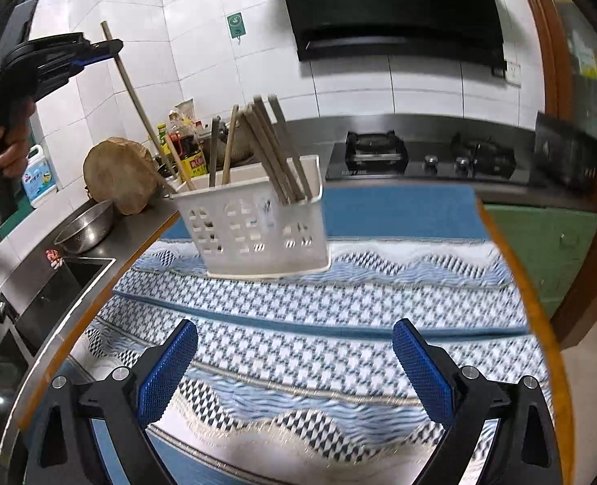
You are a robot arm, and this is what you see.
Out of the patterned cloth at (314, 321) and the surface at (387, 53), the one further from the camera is the surface at (387, 53).
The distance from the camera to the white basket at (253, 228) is 307 mm.
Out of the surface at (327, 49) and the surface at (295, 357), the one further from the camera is the surface at (327, 49).
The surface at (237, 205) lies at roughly 288 mm from the camera.
